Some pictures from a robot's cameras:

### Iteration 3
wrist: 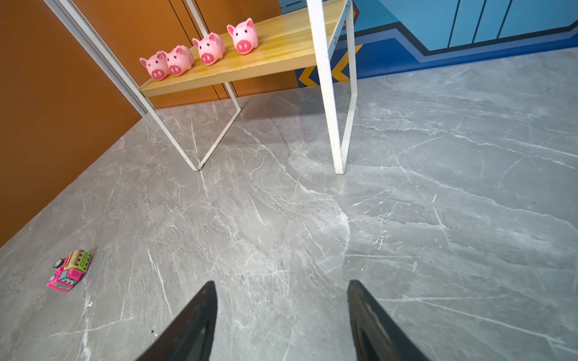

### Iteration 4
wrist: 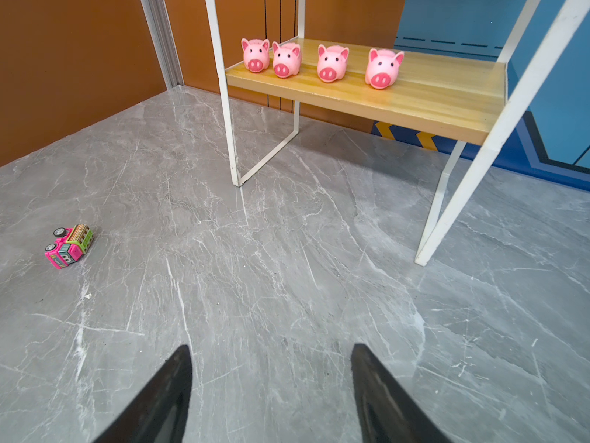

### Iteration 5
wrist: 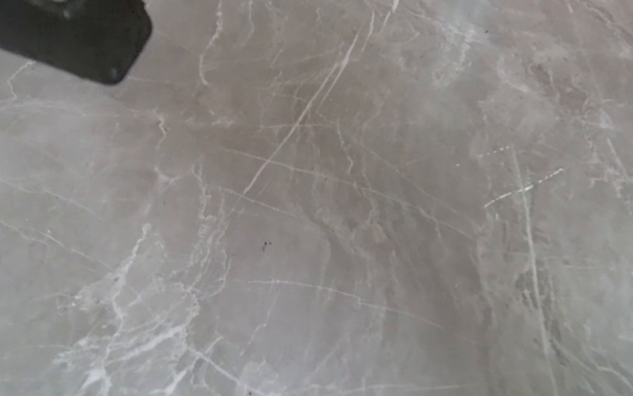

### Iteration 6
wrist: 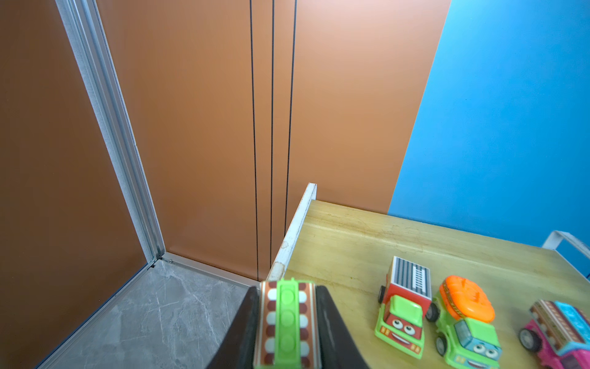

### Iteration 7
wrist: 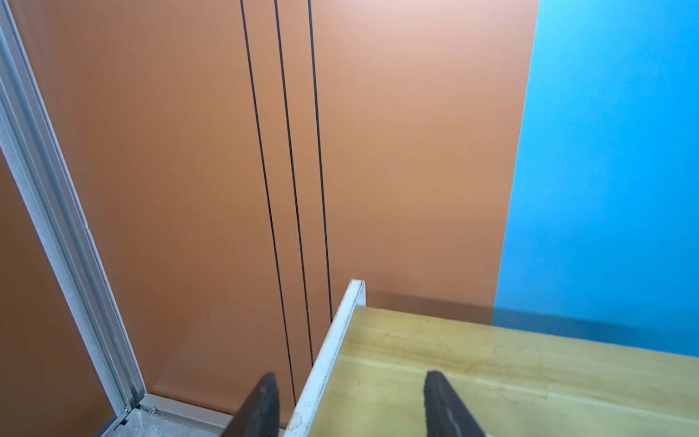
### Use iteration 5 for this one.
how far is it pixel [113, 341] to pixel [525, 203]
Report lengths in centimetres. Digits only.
14.9

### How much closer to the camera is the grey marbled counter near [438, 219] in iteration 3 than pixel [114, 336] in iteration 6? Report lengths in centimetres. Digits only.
21.9

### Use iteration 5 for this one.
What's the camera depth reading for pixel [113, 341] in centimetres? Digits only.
13.9

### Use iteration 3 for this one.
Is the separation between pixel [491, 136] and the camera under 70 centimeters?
yes

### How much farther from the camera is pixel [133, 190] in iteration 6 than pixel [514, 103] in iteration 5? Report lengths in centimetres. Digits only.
30.9

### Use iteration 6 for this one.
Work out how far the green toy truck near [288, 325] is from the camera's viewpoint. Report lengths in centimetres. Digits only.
7.4

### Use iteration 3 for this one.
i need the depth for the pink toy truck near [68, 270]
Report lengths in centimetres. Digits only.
30.8

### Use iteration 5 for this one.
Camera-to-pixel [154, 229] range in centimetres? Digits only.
17.0

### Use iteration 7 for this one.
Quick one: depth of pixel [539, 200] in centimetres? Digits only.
31.8

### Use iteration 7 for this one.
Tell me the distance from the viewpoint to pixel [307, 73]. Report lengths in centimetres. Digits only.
32.6

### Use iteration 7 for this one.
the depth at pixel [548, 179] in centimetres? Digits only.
30.8

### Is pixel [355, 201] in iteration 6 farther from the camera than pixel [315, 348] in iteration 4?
yes

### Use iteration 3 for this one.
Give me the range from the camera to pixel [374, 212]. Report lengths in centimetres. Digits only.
24.8

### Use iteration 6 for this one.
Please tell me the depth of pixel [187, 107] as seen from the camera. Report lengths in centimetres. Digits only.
42.9

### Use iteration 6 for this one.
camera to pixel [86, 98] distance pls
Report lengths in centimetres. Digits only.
43.0

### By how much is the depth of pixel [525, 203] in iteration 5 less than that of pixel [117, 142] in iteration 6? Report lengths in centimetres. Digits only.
29.5

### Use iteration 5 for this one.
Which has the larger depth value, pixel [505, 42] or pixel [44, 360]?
pixel [505, 42]

